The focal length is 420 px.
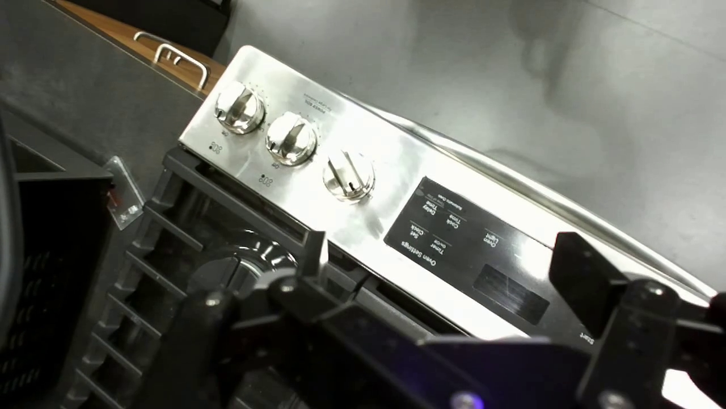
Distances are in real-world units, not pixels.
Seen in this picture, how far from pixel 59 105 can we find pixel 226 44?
0.96 m

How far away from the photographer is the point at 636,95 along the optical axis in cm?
115.7

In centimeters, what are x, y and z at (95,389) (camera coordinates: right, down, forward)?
(-32.0, 22.1, 49.6)

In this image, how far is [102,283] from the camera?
598 mm

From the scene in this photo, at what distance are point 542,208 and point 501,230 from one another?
0.143 feet

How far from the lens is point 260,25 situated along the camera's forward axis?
4.728ft

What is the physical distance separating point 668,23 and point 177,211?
1.32 m

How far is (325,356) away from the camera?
0.305 feet

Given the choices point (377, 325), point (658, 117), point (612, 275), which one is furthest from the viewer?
point (658, 117)

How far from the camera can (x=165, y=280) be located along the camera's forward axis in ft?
1.50

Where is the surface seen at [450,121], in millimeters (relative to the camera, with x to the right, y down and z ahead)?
(273, -259, 1299)

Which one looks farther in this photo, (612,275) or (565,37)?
(565,37)

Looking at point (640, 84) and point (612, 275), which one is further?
point (640, 84)

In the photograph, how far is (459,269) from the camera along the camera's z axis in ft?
1.30

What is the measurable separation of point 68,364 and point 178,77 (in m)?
0.46

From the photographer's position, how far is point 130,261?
471 mm

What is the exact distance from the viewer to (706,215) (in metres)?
1.14

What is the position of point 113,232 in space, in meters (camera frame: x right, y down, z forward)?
(-0.355, 0.040, 0.591)

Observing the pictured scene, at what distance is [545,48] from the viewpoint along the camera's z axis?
121.2 centimetres

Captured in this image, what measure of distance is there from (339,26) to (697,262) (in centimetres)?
126.9

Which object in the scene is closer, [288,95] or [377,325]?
[377,325]

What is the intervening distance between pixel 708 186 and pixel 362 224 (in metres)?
1.18

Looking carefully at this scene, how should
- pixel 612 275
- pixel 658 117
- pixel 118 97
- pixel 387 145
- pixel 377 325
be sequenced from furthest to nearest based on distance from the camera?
pixel 658 117 > pixel 118 97 > pixel 387 145 > pixel 612 275 > pixel 377 325
